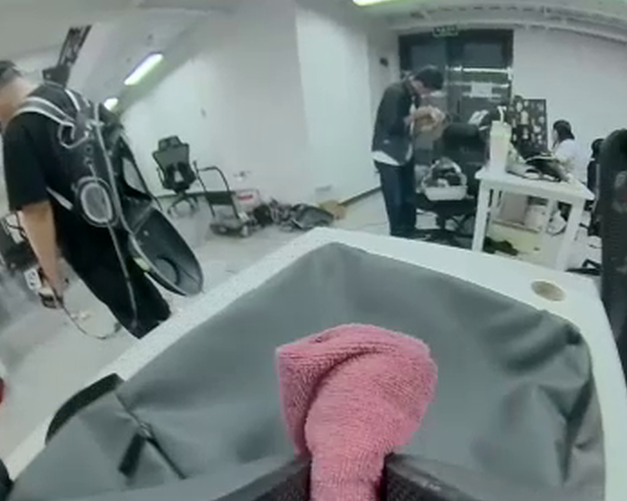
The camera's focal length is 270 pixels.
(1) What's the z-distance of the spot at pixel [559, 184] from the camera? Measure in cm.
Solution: approx. 112.2 cm
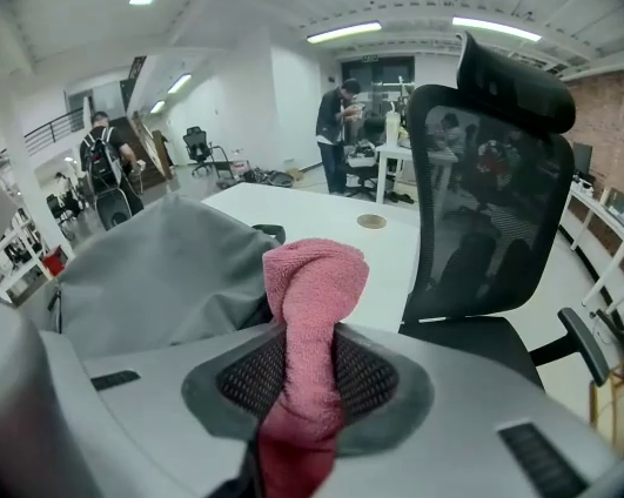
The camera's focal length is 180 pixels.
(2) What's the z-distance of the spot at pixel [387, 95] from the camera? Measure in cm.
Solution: approx. 322.1 cm
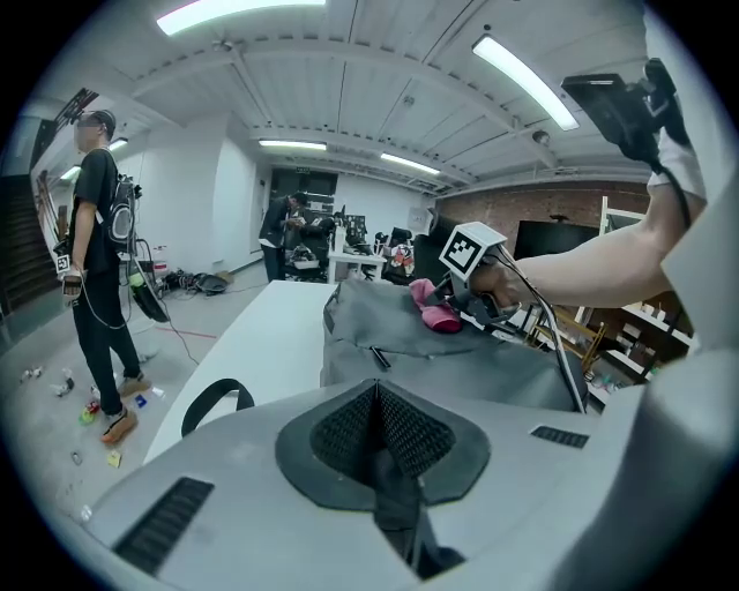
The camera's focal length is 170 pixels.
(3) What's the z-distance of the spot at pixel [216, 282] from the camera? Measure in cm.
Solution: approx. 209.9 cm
